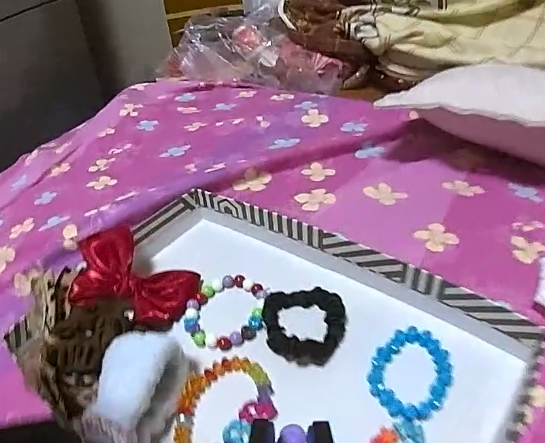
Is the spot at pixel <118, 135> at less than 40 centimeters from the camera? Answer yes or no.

No

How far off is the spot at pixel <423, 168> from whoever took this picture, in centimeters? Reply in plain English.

Along the camera's viewing axis, the spot at pixel <423, 168> is 46.5 centimeters out.

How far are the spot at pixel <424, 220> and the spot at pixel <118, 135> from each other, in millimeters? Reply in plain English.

Between the spot at pixel <424, 220> and the spot at pixel <118, 135>, the distance is 513 millimeters.

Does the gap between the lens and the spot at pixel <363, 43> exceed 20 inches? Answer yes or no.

Yes

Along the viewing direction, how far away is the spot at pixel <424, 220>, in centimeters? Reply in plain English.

Looking through the camera, the spot at pixel <424, 220> is about 38.5 centimeters away.

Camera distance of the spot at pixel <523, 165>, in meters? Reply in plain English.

In camera coordinates, the spot at pixel <523, 165> has a depth of 0.467 meters.

